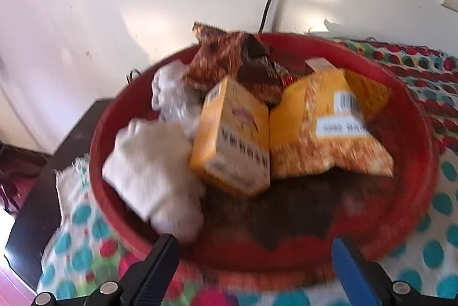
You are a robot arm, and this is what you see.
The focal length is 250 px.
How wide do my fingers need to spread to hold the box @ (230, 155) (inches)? 2.2 inches or so.
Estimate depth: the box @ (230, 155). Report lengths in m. 0.157 meters.
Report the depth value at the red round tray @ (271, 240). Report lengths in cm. The red round tray @ (271, 240) sits about 17.3 centimeters away.
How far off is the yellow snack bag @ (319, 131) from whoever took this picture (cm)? 17.0 centimeters, roughly.
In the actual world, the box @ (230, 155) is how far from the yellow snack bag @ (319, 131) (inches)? I get 2.5 inches.
